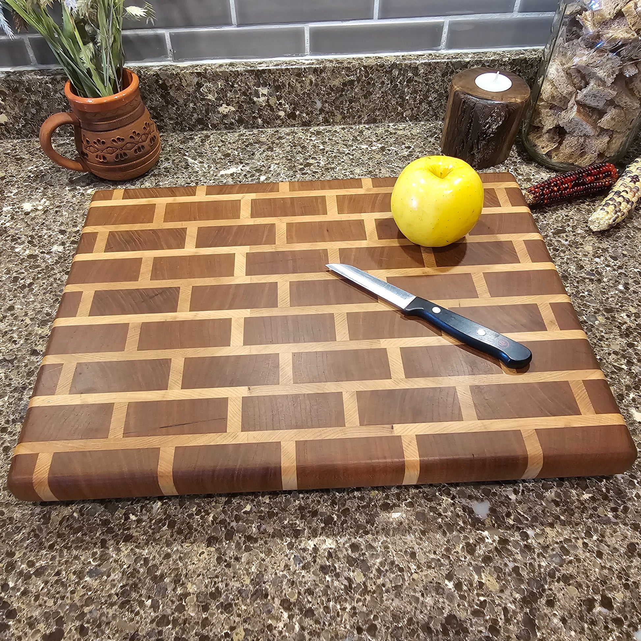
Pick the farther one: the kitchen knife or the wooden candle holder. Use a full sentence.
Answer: Ranking the kitchen knife and the wooden candle holder by depth, the farther comes out as the wooden candle holder.
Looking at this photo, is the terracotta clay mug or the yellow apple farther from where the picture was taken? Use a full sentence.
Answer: Measured from the camera, the farther of the terracotta clay mug and the yellow apple is the terracotta clay mug.
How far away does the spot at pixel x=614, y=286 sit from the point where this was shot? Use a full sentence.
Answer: The estimated depth of the spot at pixel x=614, y=286 from the camera is 0.641 m.
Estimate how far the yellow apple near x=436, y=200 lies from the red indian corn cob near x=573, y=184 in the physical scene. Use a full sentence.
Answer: A straight line from the red indian corn cob near x=573, y=184 to the yellow apple near x=436, y=200 would be 0.182 m long.
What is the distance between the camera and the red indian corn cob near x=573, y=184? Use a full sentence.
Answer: The red indian corn cob near x=573, y=184 has a depth from the camera of 0.693 m.
